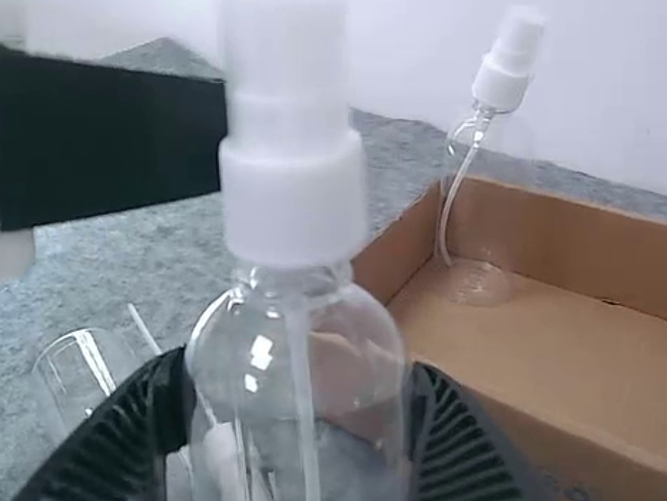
Estimate the camera's range to pixel (x=663, y=314). Tell me briefly. -> Roughly 13.5 inches from the viewpoint.
How much is the distance from the cardboard box at (x=646, y=285) to pixel (x=424, y=226)? Answer in a sentence. -> The distance is about 4.7 inches.
i need the depth for the cardboard box at (x=646, y=285)
Tell me briefly. -> Approximately 13.4 inches.
What's the z-distance of pixel (x=438, y=126) from the camera? Answer in a sentence. -> It's 23.3 inches away.
I want to know how far pixel (x=325, y=458) is from the camera. Answer in a sentence. -> I'd estimate 4.5 inches.
What's the z-distance of pixel (x=624, y=212) from the camera? Tell me briefly. -> Roughly 13.1 inches.
I'm wondering how far pixel (x=402, y=53) is from pixel (x=663, y=314). Tell me briefly. -> 13.3 inches or so.
